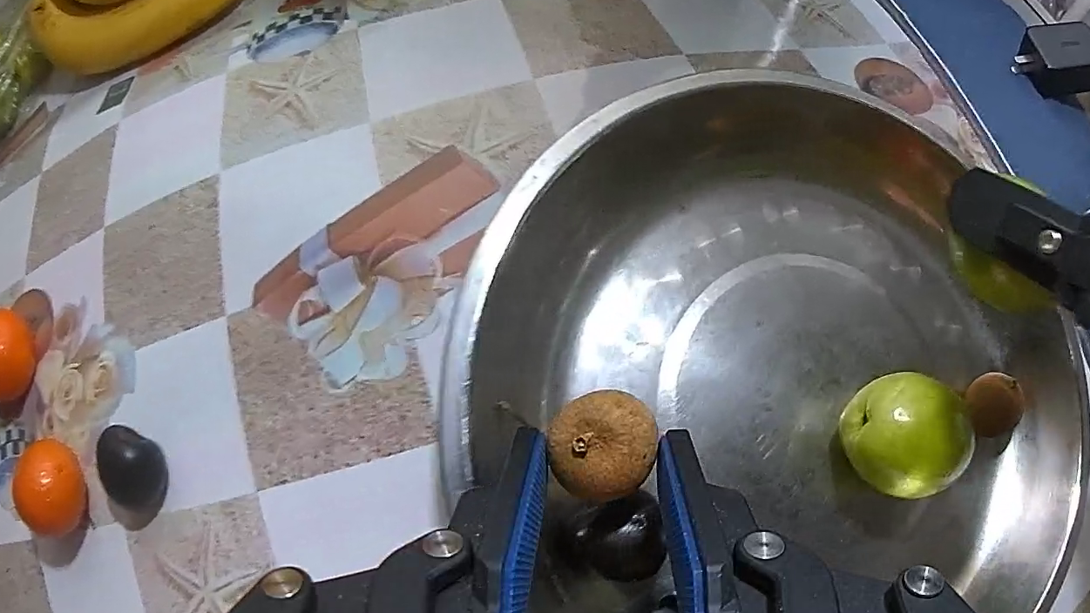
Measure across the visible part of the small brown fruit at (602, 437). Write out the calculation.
Actual size ≈ 2.5 cm
Endpoints: (602, 390), (602, 501)
Size in the image = 501 − 390 = 111 px
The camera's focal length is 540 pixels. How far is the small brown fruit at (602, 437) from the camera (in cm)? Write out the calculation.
Distance from the camera = focal length × actual size / size in the image = 540 × 2.5 / 111 = 12.2 cm
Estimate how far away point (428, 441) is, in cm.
15.0
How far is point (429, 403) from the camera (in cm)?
15.4
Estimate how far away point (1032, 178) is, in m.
0.225
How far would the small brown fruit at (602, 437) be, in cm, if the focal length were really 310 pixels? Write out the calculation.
Distance from the camera = focal length × actual size / size in the image = 310 × 2.5 / 111 = 7.0 cm
